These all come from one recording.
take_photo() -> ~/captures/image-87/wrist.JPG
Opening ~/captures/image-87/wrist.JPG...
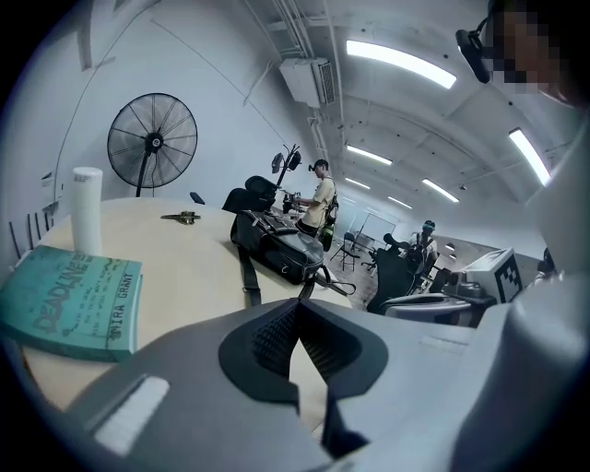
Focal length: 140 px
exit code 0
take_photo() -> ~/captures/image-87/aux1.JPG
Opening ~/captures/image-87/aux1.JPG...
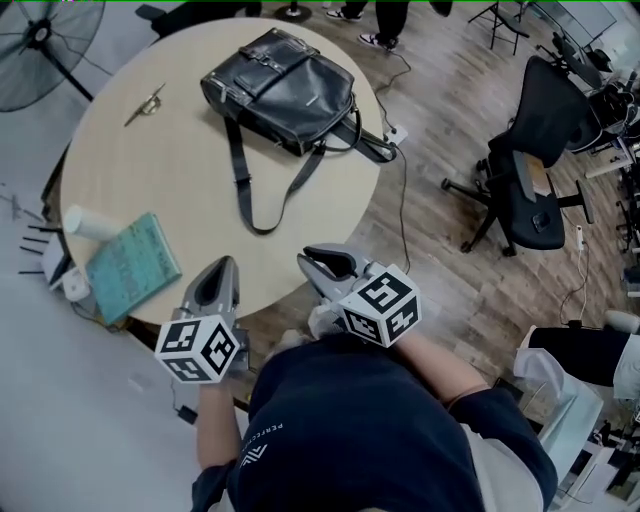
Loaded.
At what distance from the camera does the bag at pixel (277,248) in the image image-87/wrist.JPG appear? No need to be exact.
0.4 m.
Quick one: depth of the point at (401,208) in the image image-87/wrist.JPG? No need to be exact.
4.6 m.
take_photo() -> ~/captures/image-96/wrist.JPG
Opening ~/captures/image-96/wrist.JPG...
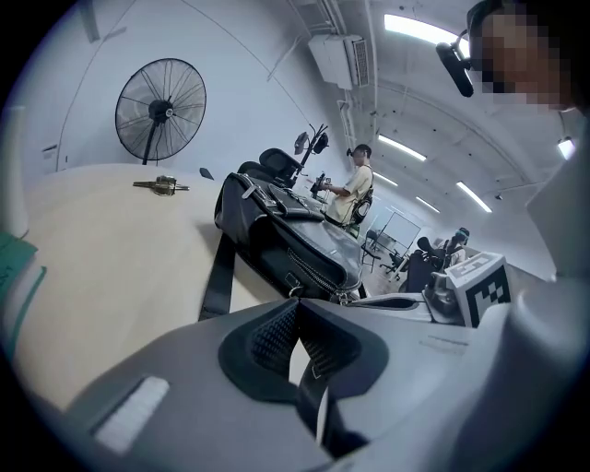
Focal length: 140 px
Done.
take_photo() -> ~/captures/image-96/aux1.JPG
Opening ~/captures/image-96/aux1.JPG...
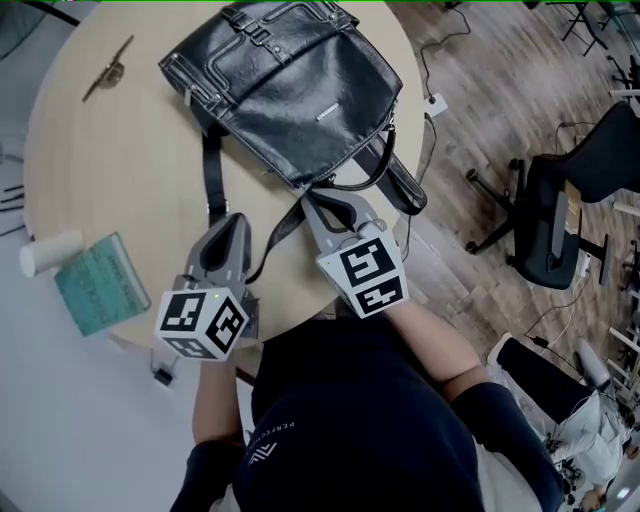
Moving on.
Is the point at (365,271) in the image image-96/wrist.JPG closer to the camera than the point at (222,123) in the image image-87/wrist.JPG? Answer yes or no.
No.
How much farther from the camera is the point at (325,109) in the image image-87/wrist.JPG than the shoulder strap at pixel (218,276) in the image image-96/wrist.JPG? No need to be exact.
2.4 m.
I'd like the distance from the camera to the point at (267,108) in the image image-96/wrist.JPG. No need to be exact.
1.5 m.
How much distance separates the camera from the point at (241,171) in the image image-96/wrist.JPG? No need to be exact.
0.8 m.
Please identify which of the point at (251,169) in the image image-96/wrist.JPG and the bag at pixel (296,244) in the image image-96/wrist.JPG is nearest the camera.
The bag at pixel (296,244) in the image image-96/wrist.JPG.
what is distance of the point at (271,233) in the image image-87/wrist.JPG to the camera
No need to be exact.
0.4 m.
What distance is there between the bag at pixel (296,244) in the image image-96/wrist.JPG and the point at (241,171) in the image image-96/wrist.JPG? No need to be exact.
0.8 m.
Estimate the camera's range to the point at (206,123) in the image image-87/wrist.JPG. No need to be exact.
1.2 m.
